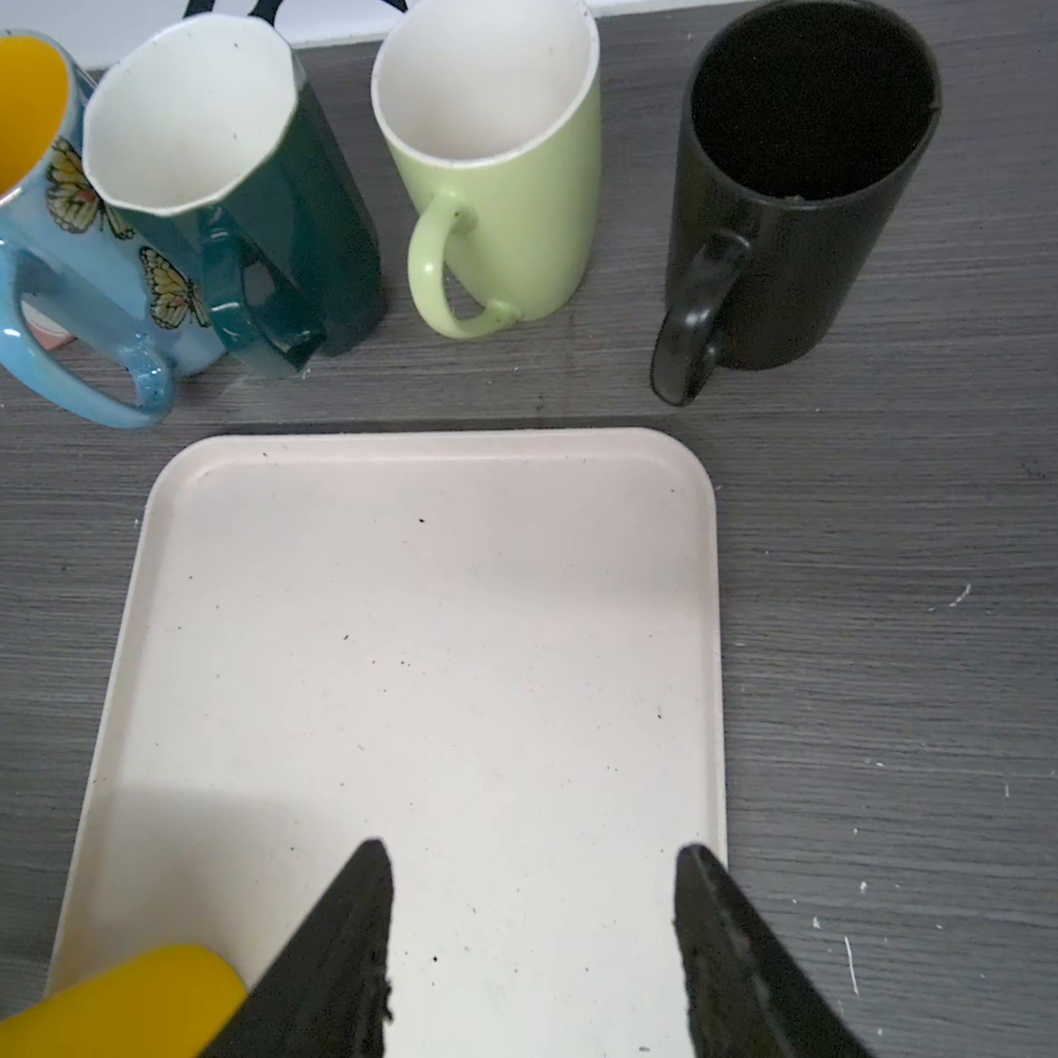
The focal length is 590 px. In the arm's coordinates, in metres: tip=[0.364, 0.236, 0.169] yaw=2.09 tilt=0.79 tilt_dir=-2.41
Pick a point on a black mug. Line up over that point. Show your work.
Black mug: pixel (815, 85)
Where the gripper would land: (607, 785)
Gap right in the image ≈ 0.094 m
Gap up in the image ≈ 0.237 m
Image right, in the arm's axes = (cos(yaw), sin(yaw)) = (cos(2.09), sin(2.09)) = (-0.496, 0.868)
Image up, in the arm's axes = (-sin(yaw), cos(yaw)) = (-0.868, -0.496)
Move = gap right × image right + gap up × image up = 0.094 × (-0.496, 0.868) + 0.237 × (-0.868, -0.496) = (-0.252, -0.036) m
New position = tip + move = (0.364, 0.236) + (-0.252, -0.036) = (0.112, 0.200) m
Length of the move = √((-0.252)² + (-0.036)²) = 0.255 m
Lined up to begin with (within 0.02 m)? 0.255 ≥ 0.02, so no
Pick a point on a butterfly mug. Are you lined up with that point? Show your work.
Butterfly mug: pixel (45, 211)
Where the gripper would land: (607, 785)
Gap right in the image ≈ -0.190 m
Gap up in the image ≈ 0.195 m
Image right, in the arm's axes = (cos(yaw), sin(yaw)) = (cos(2.09), sin(2.09)) = (-0.496, 0.868)
Image up, in the arm's axes = (-sin(yaw), cos(yaw)) = (-0.868, -0.496)
Move = gap right × image right + gap up × image up = -0.190 × (-0.496, 0.868) + 0.195 × (-0.868, -0.496) = (-0.075, -0.262) m
New position = tip + move = (0.364, 0.236) + (-0.075, -0.262) = (0.289, -0.026) m
Length of the move = √((-0.075)² + (-0.262)²) = 0.273 m
Lined up (within 0.02 m)? 0.273 ≥ 0.02, so no
